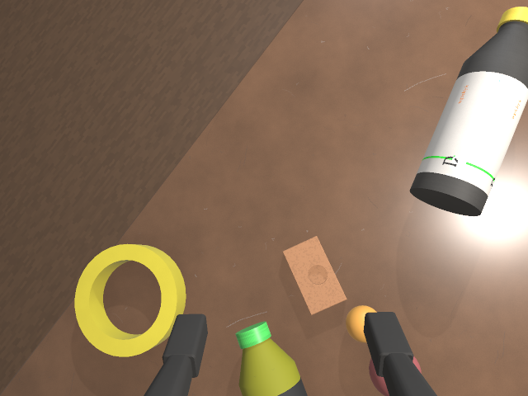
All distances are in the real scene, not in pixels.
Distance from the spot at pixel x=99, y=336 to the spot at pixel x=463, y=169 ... 0.363 meters
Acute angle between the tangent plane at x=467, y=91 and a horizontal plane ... 46°
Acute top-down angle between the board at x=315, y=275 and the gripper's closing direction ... 67°
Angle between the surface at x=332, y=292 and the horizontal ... 0°
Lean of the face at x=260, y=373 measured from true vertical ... 63°
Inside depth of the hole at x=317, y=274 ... 0.004 meters
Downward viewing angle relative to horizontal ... 78°
